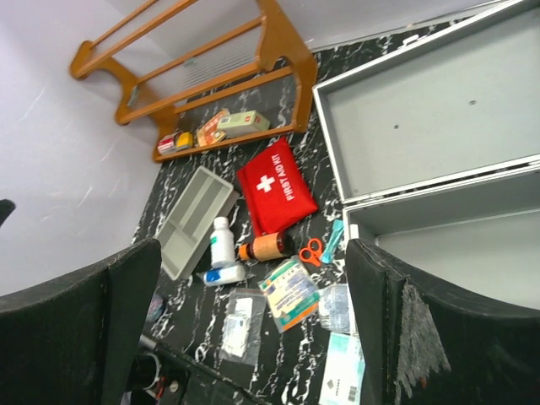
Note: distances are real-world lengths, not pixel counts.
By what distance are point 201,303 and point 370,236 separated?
0.375m

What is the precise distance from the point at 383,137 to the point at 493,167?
13.0 centimetres

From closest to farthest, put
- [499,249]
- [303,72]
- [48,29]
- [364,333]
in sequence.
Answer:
[364,333]
[499,249]
[303,72]
[48,29]

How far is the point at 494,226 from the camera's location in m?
0.426

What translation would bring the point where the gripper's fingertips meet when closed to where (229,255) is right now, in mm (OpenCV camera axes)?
(-70, 79, 490)

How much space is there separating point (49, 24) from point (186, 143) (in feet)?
1.285

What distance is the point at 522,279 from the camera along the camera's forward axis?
15.34 inches

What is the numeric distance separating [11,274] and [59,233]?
12.6 centimetres

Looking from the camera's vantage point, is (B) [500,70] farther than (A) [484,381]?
Yes

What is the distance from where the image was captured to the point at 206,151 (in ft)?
2.768

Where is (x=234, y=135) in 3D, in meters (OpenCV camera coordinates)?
(-0.082, -0.161, 0.764)

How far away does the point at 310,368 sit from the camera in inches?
19.67

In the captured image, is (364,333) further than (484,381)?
Yes

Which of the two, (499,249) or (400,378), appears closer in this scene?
(400,378)

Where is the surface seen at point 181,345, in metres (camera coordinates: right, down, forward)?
(-0.178, 0.281, 0.663)

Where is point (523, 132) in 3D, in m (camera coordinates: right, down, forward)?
(0.275, -0.079, 0.357)

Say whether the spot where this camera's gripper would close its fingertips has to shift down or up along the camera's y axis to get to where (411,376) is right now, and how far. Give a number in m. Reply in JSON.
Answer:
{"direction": "down", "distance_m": 0.027}

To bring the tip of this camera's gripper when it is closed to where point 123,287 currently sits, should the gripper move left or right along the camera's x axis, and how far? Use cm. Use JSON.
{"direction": "left", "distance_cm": 4.0}

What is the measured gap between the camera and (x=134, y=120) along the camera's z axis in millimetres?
910

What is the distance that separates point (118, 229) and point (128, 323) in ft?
2.858

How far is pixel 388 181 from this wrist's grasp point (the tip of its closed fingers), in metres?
0.328

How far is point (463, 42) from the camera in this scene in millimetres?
367

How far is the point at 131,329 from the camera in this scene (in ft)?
0.372

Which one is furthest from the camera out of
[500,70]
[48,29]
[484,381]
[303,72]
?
[48,29]

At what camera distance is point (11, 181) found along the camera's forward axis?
71.1 centimetres

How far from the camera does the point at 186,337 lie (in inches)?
26.15

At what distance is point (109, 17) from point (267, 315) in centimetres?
82.4
